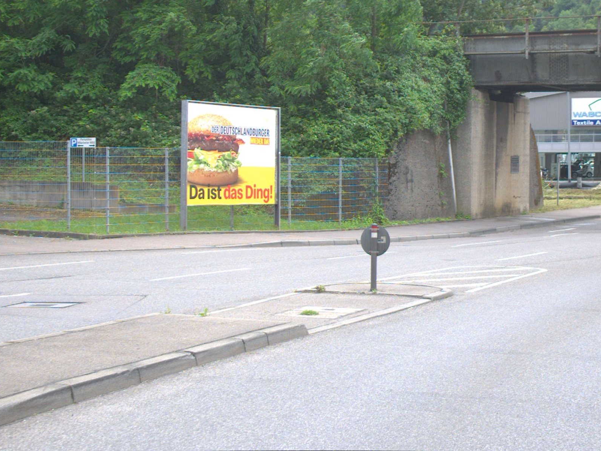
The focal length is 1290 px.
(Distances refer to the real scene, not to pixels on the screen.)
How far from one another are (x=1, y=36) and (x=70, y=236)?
1815 cm

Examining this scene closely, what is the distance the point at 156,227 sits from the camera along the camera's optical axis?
31.8 m

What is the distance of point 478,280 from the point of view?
2045 cm

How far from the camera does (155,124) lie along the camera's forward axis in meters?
39.2

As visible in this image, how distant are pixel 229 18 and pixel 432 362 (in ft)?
102

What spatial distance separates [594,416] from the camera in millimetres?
9055

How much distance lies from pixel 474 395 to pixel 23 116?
33613mm

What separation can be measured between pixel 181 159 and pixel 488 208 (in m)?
11.0

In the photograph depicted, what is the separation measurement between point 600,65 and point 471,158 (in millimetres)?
5189

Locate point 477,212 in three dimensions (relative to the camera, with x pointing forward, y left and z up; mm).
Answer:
(43472, -6001, 425)

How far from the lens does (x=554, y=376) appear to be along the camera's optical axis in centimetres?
1080

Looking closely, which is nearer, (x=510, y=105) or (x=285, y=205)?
(x=285, y=205)

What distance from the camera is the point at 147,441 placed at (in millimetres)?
7769

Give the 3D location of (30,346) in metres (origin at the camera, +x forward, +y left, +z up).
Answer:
(10.91, 2.28, -1.02)

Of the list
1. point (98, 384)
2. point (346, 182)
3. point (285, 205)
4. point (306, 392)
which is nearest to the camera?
point (98, 384)

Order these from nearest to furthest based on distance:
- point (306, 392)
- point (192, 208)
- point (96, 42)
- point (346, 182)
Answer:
point (306, 392) → point (192, 208) → point (346, 182) → point (96, 42)

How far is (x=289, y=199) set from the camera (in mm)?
35087

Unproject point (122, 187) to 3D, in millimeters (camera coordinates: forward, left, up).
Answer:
(37561, 5190, 1109)

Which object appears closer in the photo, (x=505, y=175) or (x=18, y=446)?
(x=18, y=446)

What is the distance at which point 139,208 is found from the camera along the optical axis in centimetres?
3736

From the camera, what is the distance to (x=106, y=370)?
9.75 metres

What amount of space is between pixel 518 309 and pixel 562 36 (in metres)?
28.1

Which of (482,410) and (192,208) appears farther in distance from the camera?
(192,208)
